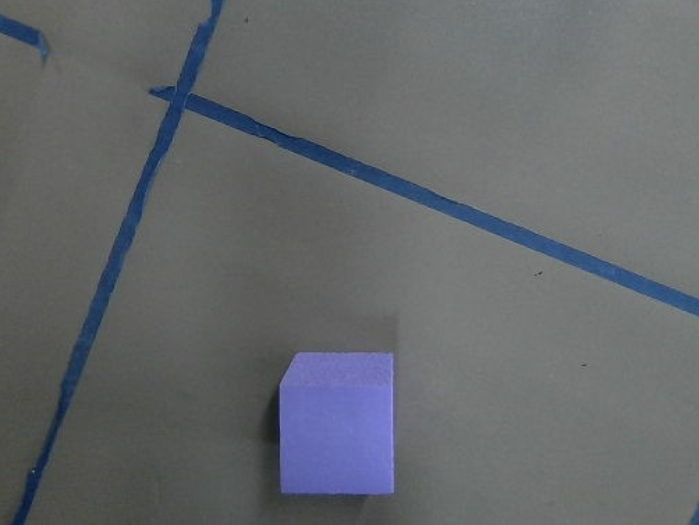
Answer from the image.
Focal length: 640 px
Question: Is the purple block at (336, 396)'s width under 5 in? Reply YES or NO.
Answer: YES.

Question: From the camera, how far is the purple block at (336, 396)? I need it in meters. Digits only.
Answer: 0.339

